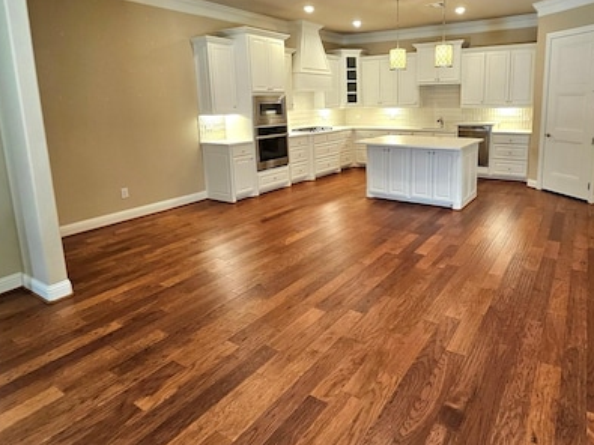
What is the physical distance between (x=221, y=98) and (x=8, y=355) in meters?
3.93

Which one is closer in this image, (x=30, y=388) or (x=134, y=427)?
(x=134, y=427)

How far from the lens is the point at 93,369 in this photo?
2555 mm

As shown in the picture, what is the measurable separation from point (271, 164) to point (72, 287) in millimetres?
3386

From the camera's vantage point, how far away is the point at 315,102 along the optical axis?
7762 mm

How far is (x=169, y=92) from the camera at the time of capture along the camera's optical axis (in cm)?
543

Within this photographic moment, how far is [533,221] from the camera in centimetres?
417

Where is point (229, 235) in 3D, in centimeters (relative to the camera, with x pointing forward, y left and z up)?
(453, 70, -10)

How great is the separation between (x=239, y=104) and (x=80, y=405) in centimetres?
444

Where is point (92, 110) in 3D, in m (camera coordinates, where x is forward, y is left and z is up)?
(4.82, 2.31, 1.35)

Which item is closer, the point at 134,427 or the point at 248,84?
the point at 134,427

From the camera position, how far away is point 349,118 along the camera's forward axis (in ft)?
28.0

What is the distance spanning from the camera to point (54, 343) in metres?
2.85

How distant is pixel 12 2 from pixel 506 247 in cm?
442

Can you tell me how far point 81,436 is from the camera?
6.84ft

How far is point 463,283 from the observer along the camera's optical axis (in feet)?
9.82

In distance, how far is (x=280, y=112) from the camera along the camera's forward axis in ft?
20.6

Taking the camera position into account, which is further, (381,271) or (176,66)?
(176,66)

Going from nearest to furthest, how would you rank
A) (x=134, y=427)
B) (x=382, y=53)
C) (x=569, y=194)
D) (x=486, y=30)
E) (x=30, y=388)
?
(x=134, y=427) < (x=30, y=388) < (x=569, y=194) < (x=486, y=30) < (x=382, y=53)

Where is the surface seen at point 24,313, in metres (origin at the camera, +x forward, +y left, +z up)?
(3.28, 1.89, -0.60)

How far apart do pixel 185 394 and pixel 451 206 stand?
3.83 m

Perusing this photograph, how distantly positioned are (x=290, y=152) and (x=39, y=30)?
362cm

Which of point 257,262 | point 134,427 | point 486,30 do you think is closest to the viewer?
point 134,427
